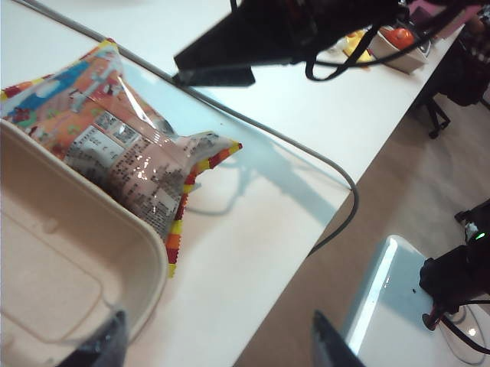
the bag @ x=115, y=146 offset from the fingertips along pointing direction = 159 millimetres.
the box @ x=70, y=267 offset from the fingertips along pointing direction = 122 millimetres.
sideways alignment to the box @ x=70, y=267 = 121 millimetres left.
the bag @ x=115, y=146 left-right offset relative to the gripper = 86 millimetres left.
